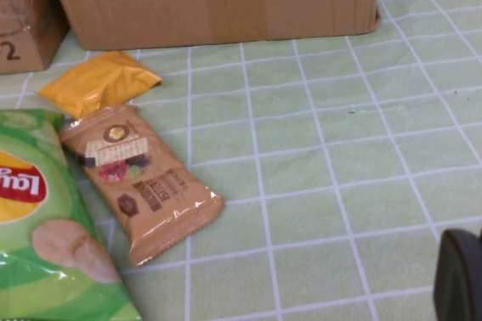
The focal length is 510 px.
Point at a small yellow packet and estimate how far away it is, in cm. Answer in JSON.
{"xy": [112, 78], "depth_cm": 40.8}
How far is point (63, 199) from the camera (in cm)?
28.4
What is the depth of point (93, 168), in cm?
34.2
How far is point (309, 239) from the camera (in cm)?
30.4
